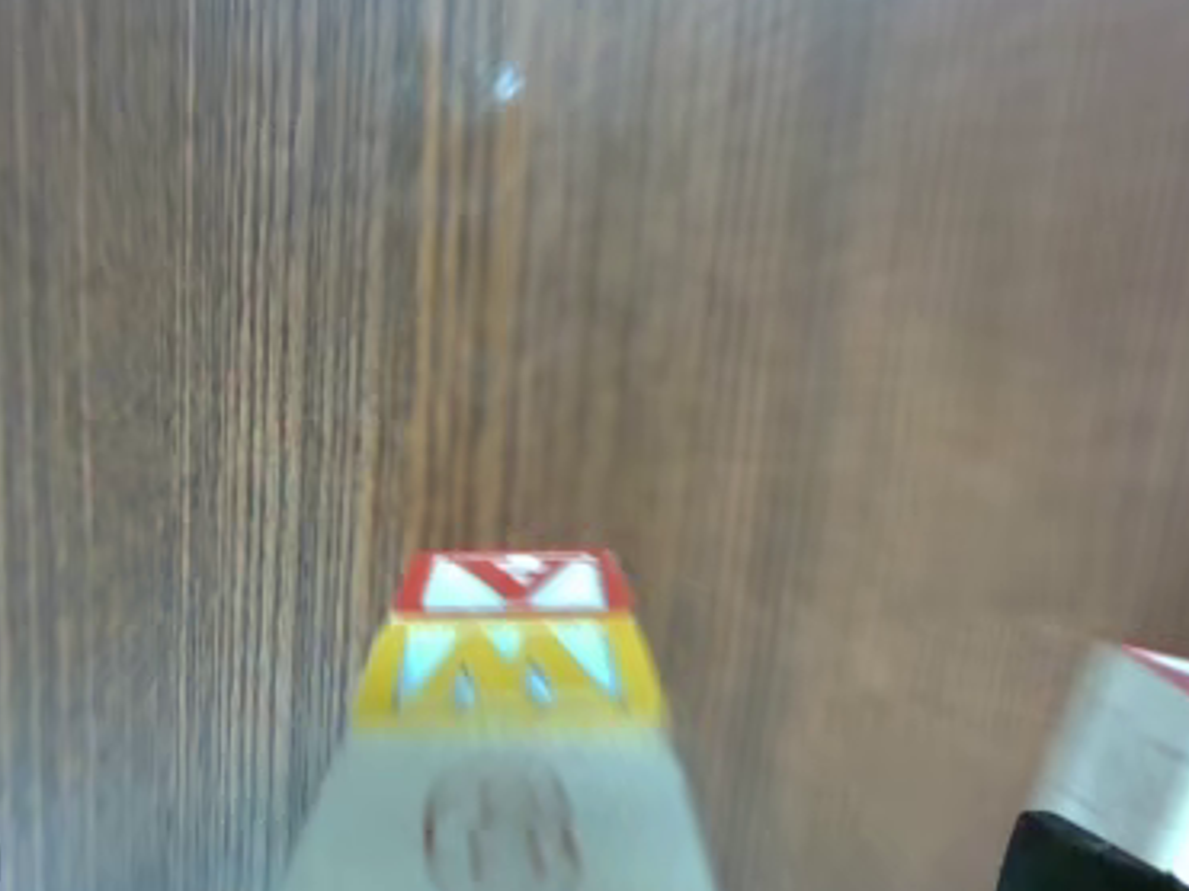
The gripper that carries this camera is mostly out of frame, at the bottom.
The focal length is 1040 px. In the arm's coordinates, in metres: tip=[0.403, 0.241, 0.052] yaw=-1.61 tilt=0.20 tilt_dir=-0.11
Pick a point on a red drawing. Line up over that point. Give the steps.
Red drawing: pixel (459, 581)
Spot straight below the gripper: (492, 616)
Offset right in the picture ≈ -0.005 m
Offset up in the picture ≈ 0.013 m
Picture right, in the arm's axes = (cos(yaw), sin(yaw)) = (cos(-1.61), sin(-1.61)) = (-0.039, -0.999)
Picture up, in the arm's axes = (-sin(yaw), cos(yaw)) = (0.999, -0.039)
Move = offset right · picture right + offset up · picture up = -0.005 · (-0.039, -0.999) + 0.013 · (0.999, -0.039) = (0.013, 0.004) m
Goal = tip + move = (0.403, 0.241) + (0.013, 0.004) = (0.416, 0.245) m
Distance to move = √(0.013² + 0.004²) = 0.014 m
Lined up before the move (within 0.02 m)? 0.014 < 0.02, so yes
